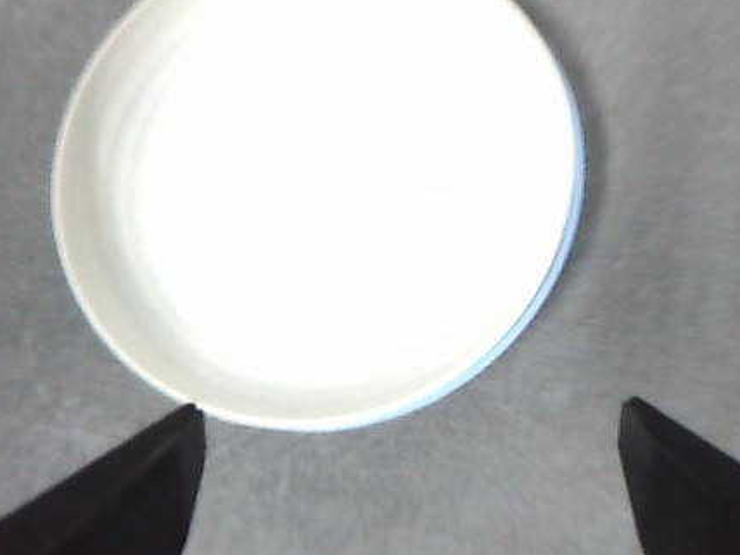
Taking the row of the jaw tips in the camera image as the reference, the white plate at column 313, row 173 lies above it.
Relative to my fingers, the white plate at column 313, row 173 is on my left.
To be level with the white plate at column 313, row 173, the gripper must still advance 21.6 cm.
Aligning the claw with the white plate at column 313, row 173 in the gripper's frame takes 4.2 cm left and 2.2 cm down.
